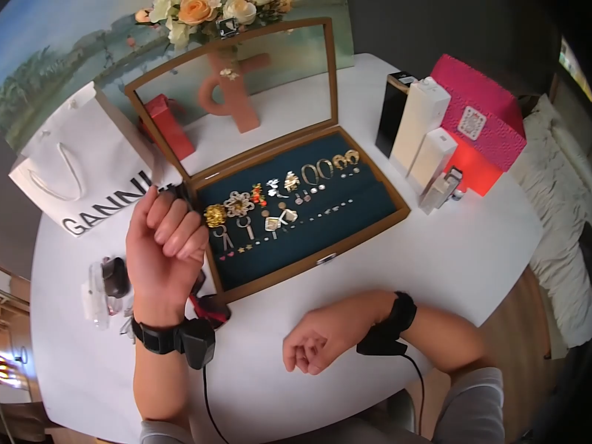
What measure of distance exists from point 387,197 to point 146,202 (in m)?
0.382

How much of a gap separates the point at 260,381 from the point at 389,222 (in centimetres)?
34.5

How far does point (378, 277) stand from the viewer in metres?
0.380

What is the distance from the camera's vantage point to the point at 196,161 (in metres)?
0.507

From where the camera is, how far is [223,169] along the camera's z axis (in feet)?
1.443

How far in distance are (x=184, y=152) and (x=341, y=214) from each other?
406 mm

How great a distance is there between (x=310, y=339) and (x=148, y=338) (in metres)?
0.211

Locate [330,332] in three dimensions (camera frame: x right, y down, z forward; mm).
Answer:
(44, 130, 245)

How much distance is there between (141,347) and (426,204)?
1.590 feet

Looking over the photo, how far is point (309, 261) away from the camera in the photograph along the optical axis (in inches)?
13.75

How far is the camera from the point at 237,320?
0.339 metres

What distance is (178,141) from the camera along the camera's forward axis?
47.0 cm

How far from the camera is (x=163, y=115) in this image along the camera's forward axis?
1.303 ft

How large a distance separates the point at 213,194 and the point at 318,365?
0.350 metres

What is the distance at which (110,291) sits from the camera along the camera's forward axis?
0.333m

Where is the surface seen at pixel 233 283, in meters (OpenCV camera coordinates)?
(-0.095, 0.096, 0.334)

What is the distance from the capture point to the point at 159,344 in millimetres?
181

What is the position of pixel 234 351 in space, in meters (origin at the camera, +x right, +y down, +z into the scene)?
(-0.094, 0.214, 0.319)
